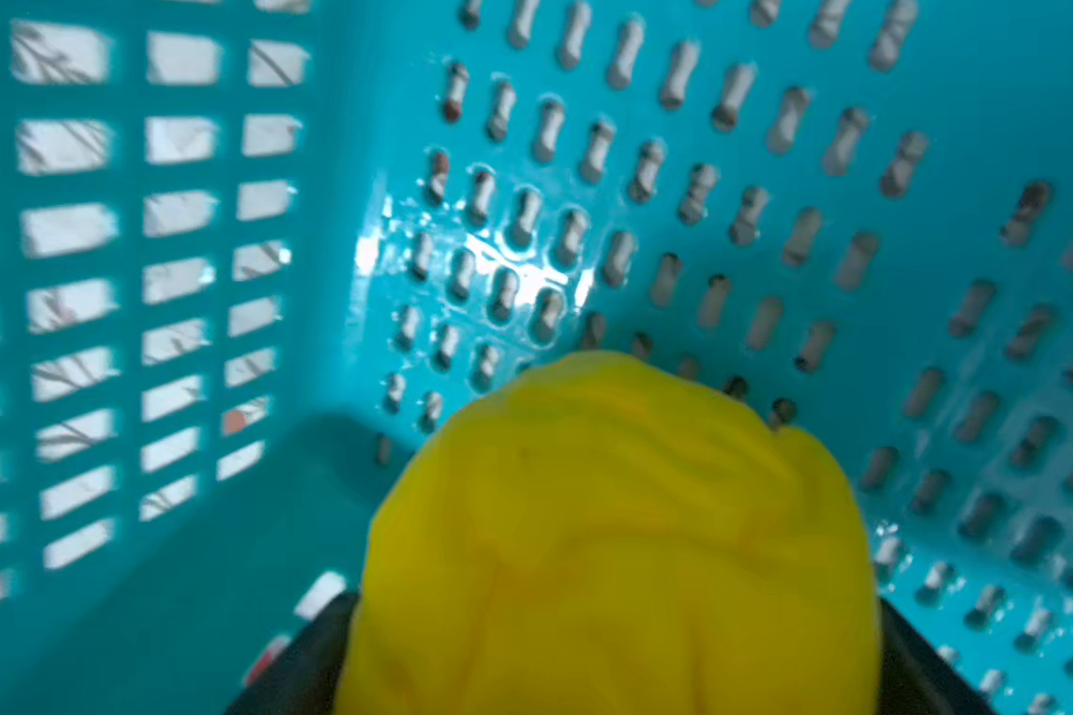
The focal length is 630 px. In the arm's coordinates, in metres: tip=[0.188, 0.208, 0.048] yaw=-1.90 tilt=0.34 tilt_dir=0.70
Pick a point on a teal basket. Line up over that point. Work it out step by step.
Teal basket: pixel (940, 79)
Going straight down, the gripper lands at: (652, 496)
Gap right in the image ≈ 0.041 m
Gap up in the image ≈ 0.074 m
Image right, in the arm's axes = (cos(yaw), sin(yaw)) = (cos(-1.90), sin(-1.90)) = (-0.323, -0.946)
Image up, in the arm's axes = (-sin(yaw), cos(yaw)) = (0.946, -0.323)
Move = gap right · image right + gap up · image up = 0.041 · (-0.323, -0.946) + 0.074 · (0.946, -0.323) = (0.057, -0.063) m
Goal = tip + move = (0.188, 0.208) + (0.057, -0.063) = (0.245, 0.145) m
Length of the move = √(0.057² + (-0.063)²) = 0.085 m
Lined up before moving (within 0.02 m)? 0.085 ≥ 0.02, so no
